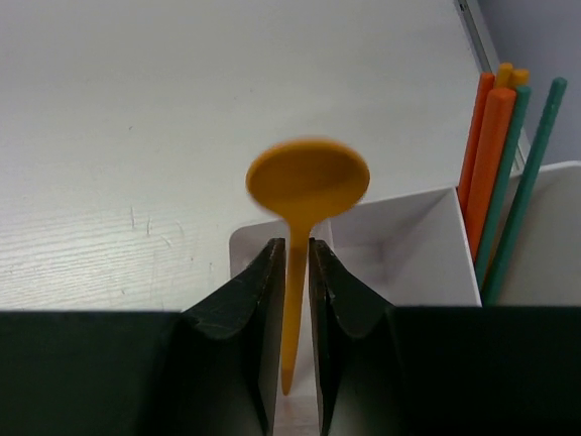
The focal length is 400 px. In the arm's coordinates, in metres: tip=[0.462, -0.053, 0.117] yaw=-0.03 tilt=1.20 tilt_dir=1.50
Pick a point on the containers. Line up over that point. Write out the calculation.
Containers: pixel (420, 229)
Where the gripper would land: (295, 247)
Error right in the image ≈ 0.065 m
Error up in the image ≈ 0.019 m
Image right, in the arm's axes = (cos(yaw), sin(yaw)) = (cos(-0.03), sin(-0.03)) = (1.000, -0.030)
Image up, in the arm's axes = (-sin(yaw), cos(yaw)) = (0.030, 1.000)
Move = error right × image right + error up × image up = 0.065 × (1.000, -0.030) + 0.019 × (0.030, 1.000) = (0.066, 0.017) m
Goal = tip + move = (0.462, -0.053) + (0.066, 0.017) = (0.528, -0.036) m
Distance to move = √(0.066² + 0.017²) = 0.068 m
Lined up before the move (within 0.02 m)? 0.068 ≥ 0.02, so no
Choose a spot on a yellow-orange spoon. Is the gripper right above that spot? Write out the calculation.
Yellow-orange spoon: pixel (307, 182)
Where the gripper would land: (295, 247)
Error right in the image ≈ 0.002 m
Error up in the image ≈ 0.019 m
Image right, in the arm's axes = (cos(yaw), sin(yaw)) = (cos(-0.03), sin(-0.03)) = (1.000, -0.030)
Image up, in the arm's axes = (-sin(yaw), cos(yaw)) = (0.030, 1.000)
Move = error right × image right + error up × image up = 0.002 × (1.000, -0.030) + 0.019 × (0.030, 1.000) = (0.003, 0.019) m
Goal = tip + move = (0.462, -0.053) + (0.003, 0.019) = (0.465, -0.034) m
Distance to move = √(0.003² + 0.019²) = 0.019 m
Lined up (within 0.02 m)? 0.019 < 0.02, so yes
